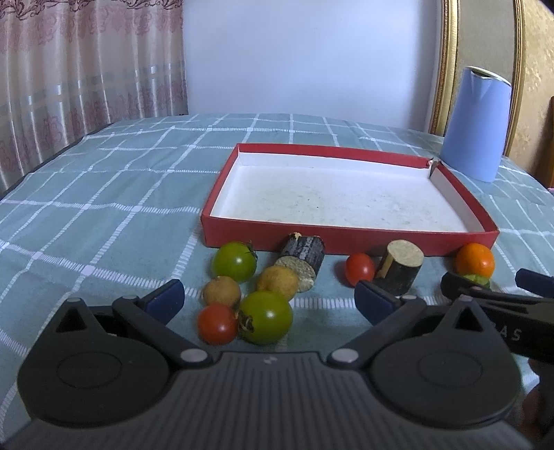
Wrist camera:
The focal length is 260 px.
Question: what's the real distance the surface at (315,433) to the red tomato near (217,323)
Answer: Around 4.6 in

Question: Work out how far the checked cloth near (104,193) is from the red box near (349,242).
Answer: Around 12.6 in

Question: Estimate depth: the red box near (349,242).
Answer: Around 8.5 in

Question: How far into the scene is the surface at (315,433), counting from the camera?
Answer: Around 1.4 in

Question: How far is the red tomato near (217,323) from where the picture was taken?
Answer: Around 5.6 in

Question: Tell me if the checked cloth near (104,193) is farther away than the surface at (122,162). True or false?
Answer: False

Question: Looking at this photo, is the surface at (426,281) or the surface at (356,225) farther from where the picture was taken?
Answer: The surface at (356,225)

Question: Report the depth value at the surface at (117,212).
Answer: Around 10.7 in

